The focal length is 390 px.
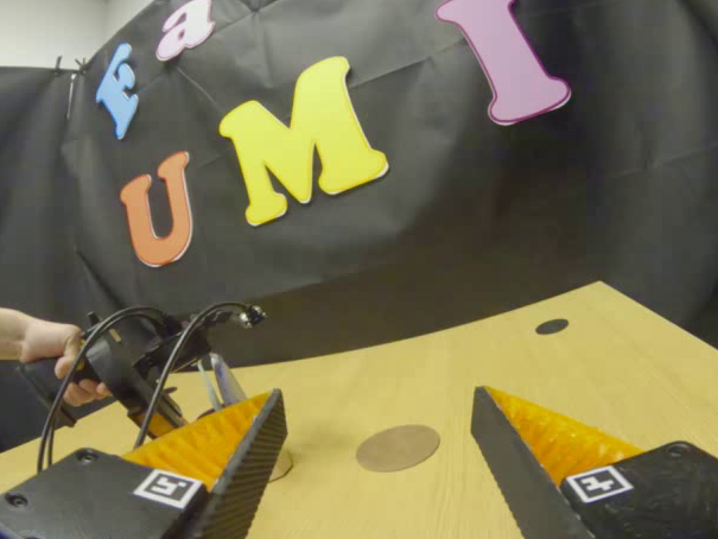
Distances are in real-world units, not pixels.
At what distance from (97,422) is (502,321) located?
93.6 centimetres

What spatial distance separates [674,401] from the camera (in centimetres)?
23.7

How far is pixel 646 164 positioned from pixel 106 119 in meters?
1.623

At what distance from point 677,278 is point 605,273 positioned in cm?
14.6

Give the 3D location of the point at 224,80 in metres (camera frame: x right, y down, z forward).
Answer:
(-0.367, -0.555, 0.847)

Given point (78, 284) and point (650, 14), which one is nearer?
point (650, 14)

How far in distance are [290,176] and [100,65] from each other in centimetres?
124.8

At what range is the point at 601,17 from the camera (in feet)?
1.487

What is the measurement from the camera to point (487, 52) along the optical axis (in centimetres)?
55.4

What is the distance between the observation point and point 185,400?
72.6 centimetres

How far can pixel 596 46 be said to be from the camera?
47.8 cm

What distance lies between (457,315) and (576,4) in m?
0.748

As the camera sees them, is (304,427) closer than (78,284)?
Yes

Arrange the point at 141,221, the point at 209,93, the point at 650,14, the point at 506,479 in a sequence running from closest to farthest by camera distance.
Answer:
the point at 506,479, the point at 650,14, the point at 209,93, the point at 141,221

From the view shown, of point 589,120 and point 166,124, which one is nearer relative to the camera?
point 589,120

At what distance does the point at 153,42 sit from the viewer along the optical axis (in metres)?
0.964

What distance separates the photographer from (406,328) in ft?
2.451

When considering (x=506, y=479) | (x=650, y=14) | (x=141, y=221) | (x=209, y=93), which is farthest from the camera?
(x=141, y=221)

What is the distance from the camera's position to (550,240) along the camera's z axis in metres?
0.616

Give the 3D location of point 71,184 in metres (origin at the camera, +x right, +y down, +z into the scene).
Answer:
(-1.163, -0.336, 1.167)

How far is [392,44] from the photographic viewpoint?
654mm

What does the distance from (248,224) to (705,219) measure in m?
0.951

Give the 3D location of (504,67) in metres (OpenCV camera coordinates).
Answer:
(0.258, -0.401, 0.548)
